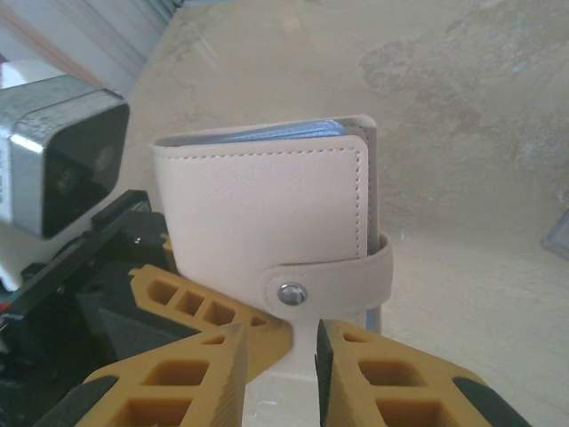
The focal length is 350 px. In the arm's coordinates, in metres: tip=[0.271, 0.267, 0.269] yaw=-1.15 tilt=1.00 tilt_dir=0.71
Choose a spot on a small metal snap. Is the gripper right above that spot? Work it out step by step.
Small metal snap: pixel (291, 294)
Going straight down, the gripper lands at: (408, 372)
Offset right in the image ≈ -0.008 m
Offset up in the image ≈ 0.017 m
Image right, in the arm's axes = (cos(yaw), sin(yaw)) = (cos(-1.15), sin(-1.15)) = (0.408, -0.913)
Image up, in the arm's axes = (-sin(yaw), cos(yaw)) = (0.913, 0.408)
Move = offset right × image right + offset up × image up = -0.008 × (0.408, -0.913) + 0.017 × (0.913, 0.408) = (0.012, 0.014) m
New position = tip + move = (0.271, 0.267) + (0.012, 0.014) = (0.283, 0.281) m
Length of the move = √(0.012² + 0.014²) = 0.018 m
Lined up (within 0.02 m)? 0.018 < 0.02, so yes
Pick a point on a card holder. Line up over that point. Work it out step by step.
Card holder: pixel (269, 217)
Going straight down, the gripper lands at: (408, 372)
Offset right in the image ≈ -0.006 m
Offset up in the image ≈ 0.038 m
Image right, in the arm's axes = (cos(yaw), sin(yaw)) = (cos(-1.15), sin(-1.15)) = (0.408, -0.913)
Image up, in the arm's axes = (-sin(yaw), cos(yaw)) = (0.913, 0.408)
Move = offset right × image right + offset up × image up = -0.006 × (0.408, -0.913) + 0.038 × (0.913, 0.408) = (0.032, 0.021) m
New position = tip + move = (0.271, 0.267) + (0.032, 0.021) = (0.303, 0.288) m
Length of the move = √(0.032² + 0.021²) = 0.038 m
Lined up before the move (within 0.02 m)? 0.038 ≥ 0.02, so no
